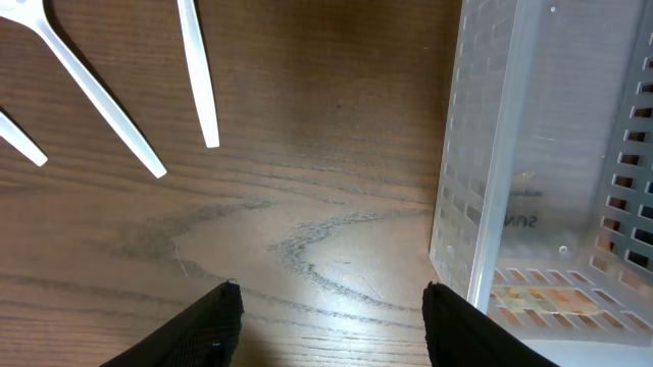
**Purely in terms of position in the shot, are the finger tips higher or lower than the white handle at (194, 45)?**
Lower

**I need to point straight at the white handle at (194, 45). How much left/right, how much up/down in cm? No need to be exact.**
Left 8cm, up 6cm

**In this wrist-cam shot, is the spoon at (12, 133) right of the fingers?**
No

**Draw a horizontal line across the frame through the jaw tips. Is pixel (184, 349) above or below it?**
Below

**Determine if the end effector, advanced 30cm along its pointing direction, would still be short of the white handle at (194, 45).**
No

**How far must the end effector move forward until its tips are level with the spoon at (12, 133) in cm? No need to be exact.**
12cm

